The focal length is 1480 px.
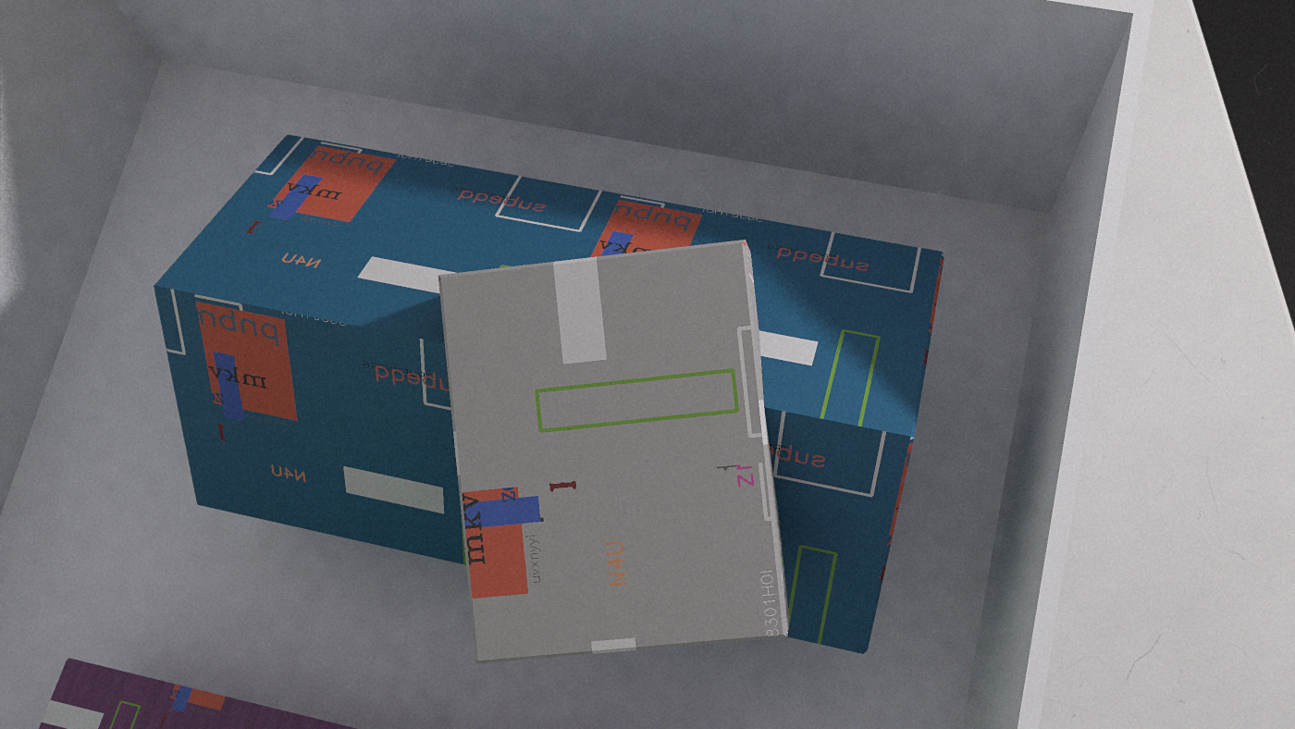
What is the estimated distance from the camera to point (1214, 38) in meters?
1.149

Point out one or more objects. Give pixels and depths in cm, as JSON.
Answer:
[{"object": "box", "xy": [613, 453], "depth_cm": 32.7}]

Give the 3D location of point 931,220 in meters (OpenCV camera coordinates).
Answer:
(0.086, -0.044, 0.450)

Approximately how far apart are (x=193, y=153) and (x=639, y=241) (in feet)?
0.595

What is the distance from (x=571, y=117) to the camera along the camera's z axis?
461 millimetres

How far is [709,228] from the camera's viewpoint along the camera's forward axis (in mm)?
386

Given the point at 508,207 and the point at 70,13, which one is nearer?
the point at 508,207

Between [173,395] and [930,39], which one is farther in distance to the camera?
[173,395]

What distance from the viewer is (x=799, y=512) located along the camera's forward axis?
1.143 ft

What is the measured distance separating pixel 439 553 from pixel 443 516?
1.4 cm

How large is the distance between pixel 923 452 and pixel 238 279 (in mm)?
198

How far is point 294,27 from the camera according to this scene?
445mm

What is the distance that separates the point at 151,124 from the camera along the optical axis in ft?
1.596

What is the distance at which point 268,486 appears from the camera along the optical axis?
0.390m

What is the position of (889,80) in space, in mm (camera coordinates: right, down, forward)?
(64, -75, 392)

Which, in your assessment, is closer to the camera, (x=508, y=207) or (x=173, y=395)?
(x=508, y=207)

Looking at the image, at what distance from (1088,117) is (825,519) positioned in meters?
0.130

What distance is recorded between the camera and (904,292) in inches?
14.50
